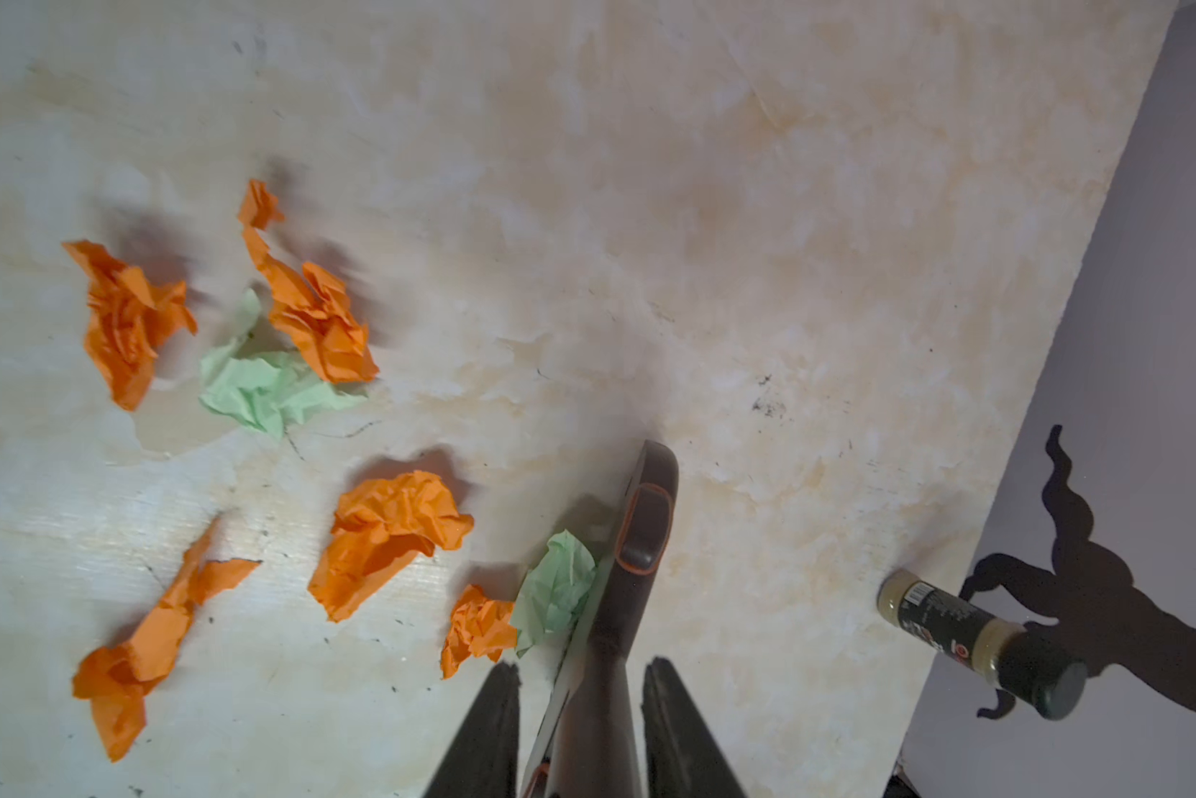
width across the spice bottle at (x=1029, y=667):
3.5 cm
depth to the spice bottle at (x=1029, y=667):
28.6 cm
